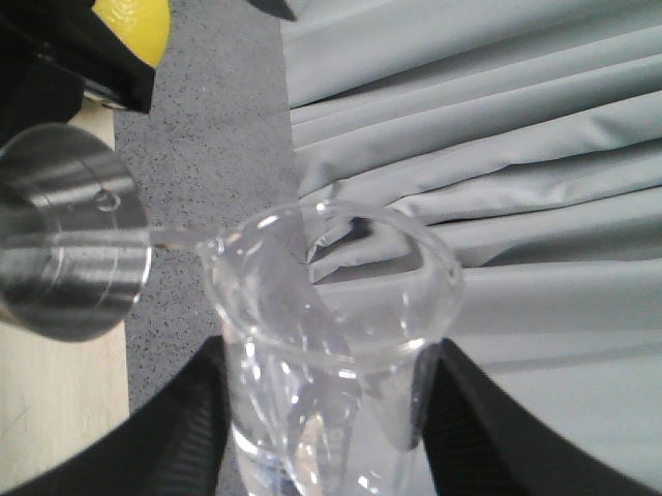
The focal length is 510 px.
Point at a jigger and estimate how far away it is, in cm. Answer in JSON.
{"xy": [67, 249], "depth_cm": 10.9}
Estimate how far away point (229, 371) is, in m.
0.106
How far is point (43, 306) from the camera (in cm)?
10.1
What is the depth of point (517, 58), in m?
0.567
